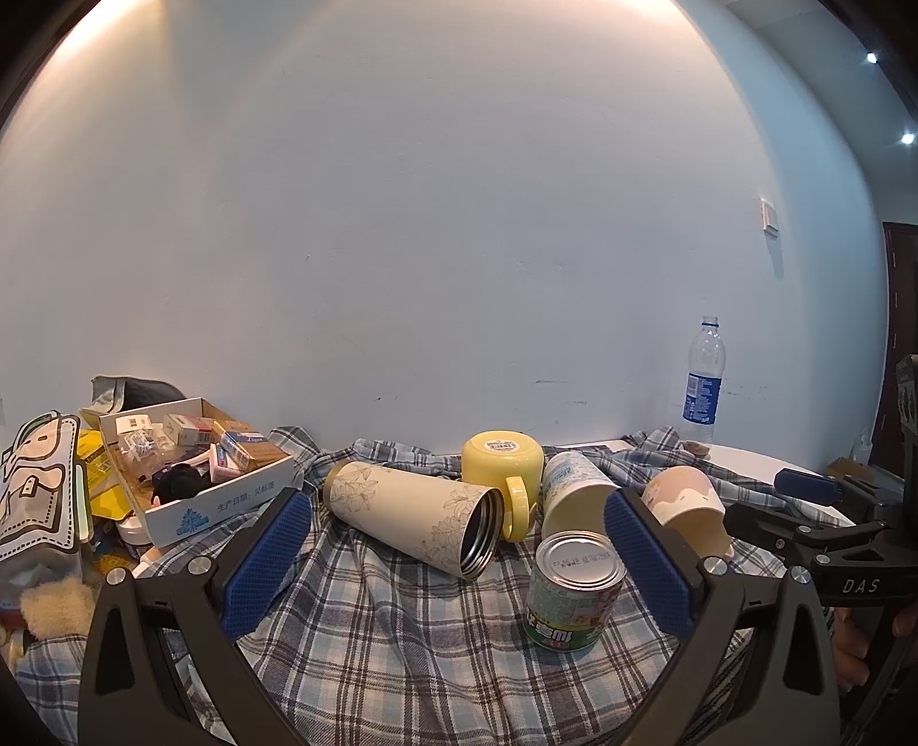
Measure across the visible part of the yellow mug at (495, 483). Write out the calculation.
Actual size ~ 7.9 cm
Edges: (461, 478), (539, 491)
Apparent size = sqrt((539 - 461)**2 + (491 - 478)**2) = 79 px
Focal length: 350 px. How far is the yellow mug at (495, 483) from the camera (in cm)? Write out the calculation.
Depth = focal length * actual size / apparent size = 350 * 7.9 / 79 = 35.0 cm
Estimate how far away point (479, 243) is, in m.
0.486
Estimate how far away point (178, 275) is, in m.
0.393
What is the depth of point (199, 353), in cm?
42.8
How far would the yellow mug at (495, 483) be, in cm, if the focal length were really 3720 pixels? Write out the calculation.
Depth = focal length * actual size / apparent size = 3720 * 7.9 / 79 = 372.0 cm
